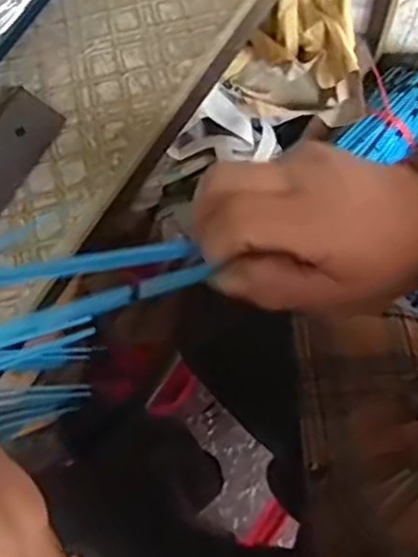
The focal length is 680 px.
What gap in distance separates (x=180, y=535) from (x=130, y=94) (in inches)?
14.02

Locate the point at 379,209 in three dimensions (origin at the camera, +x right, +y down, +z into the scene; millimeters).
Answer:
(74, -31, 295)

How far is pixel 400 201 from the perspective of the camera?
0.984 feet

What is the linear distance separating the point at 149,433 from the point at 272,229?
0.622 metres

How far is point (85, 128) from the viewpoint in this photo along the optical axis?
0.421m

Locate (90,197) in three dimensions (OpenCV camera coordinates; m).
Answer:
(-0.072, -0.050, 0.411)

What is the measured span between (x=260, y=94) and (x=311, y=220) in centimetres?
76.7

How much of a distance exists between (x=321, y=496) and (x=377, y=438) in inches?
2.25

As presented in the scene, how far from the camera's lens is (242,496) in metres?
1.099

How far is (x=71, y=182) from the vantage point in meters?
0.414

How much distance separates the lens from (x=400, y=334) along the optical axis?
0.570 meters

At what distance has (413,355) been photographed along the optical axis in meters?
0.557

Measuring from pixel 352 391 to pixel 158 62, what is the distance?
298 millimetres

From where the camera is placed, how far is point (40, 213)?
41.3cm

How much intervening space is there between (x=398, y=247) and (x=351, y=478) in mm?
253

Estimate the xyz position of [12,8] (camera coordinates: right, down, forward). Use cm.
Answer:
(-13.3, -18.2, 43.8)

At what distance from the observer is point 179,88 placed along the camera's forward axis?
423 mm

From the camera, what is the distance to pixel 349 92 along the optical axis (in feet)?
3.146

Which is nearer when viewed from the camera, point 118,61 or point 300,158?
point 300,158
